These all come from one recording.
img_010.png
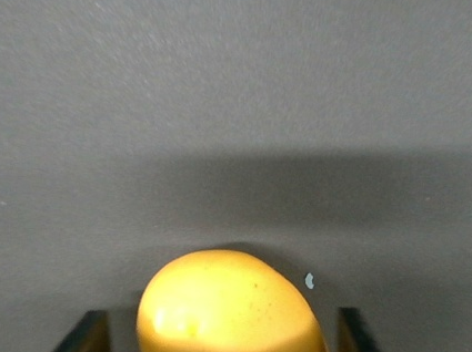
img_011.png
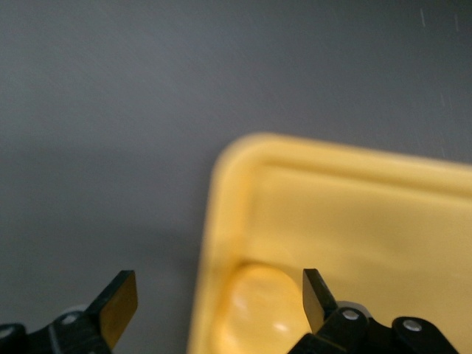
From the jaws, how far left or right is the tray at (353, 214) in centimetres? 9.9 cm right
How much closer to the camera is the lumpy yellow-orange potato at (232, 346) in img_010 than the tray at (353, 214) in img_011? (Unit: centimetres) 9.3 cm
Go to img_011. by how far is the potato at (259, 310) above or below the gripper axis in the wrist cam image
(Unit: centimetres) 3.3 cm down
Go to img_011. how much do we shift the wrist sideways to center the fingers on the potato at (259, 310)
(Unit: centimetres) 2.5 cm right
